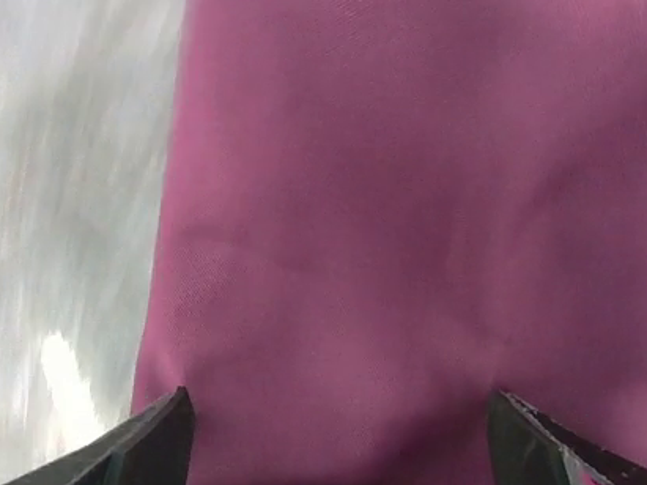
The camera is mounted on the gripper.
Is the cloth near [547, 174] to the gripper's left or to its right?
Right
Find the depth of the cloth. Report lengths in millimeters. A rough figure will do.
Approximately 138 millimeters
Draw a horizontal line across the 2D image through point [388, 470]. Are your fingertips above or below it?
Above
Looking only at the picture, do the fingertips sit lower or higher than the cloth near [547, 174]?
Lower
